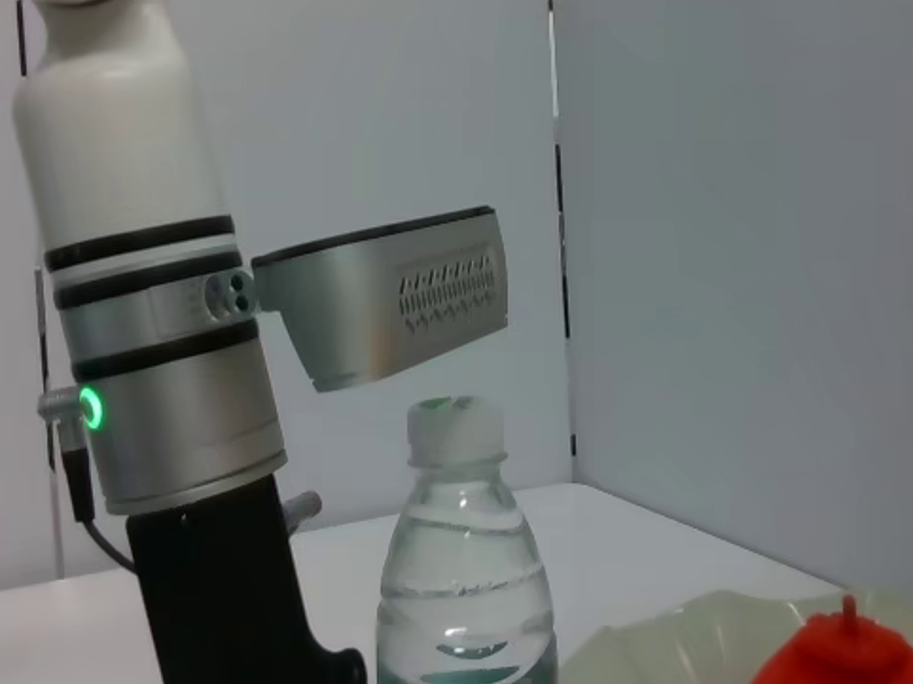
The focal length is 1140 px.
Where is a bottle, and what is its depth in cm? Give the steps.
Location: (465, 611)
Endpoints: (391, 541), (535, 541)
Size in the image = 535 − 391 = 144 px
Physical size ≈ 4.9 cm
Depth = focal length × physical size / size in the image = 1140 × 4.9 / 144 = 38.8 cm
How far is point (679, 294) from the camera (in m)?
0.833
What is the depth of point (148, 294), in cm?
35.1
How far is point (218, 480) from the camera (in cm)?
35.4
